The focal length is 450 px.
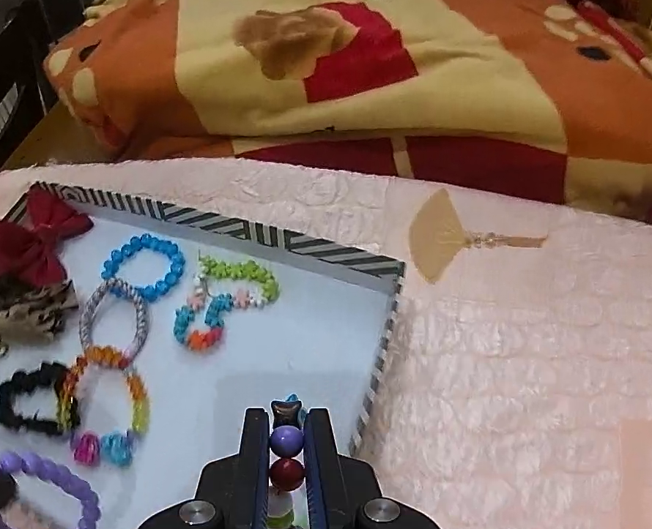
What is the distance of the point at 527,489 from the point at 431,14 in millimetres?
379

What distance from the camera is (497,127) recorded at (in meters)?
0.299

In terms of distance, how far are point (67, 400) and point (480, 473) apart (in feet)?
0.818

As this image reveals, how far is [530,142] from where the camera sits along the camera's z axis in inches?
11.81

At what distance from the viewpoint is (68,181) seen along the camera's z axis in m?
0.358

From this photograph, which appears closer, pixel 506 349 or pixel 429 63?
pixel 506 349

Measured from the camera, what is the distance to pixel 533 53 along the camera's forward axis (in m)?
0.304

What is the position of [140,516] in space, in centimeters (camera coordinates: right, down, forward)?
(-10.1, 13.9, 20.7)

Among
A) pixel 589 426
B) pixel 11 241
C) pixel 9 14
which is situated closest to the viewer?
pixel 589 426

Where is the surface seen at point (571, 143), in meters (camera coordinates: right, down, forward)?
(0.177, -0.090, 0.283)

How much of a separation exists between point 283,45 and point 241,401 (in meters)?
0.257

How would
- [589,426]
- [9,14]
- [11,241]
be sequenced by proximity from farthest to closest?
[9,14]
[11,241]
[589,426]

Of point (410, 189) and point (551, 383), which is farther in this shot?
point (410, 189)

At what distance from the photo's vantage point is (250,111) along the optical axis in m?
0.333

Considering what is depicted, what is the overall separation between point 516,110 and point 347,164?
0.139 metres

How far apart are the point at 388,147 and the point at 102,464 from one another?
308mm

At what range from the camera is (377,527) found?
0.072 m

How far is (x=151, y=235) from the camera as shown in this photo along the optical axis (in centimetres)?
33.6

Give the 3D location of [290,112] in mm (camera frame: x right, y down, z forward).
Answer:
(-25, -118, 335)

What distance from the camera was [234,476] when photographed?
3.43 inches

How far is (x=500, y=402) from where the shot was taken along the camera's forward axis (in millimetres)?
255

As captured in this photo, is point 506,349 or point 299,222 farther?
point 299,222
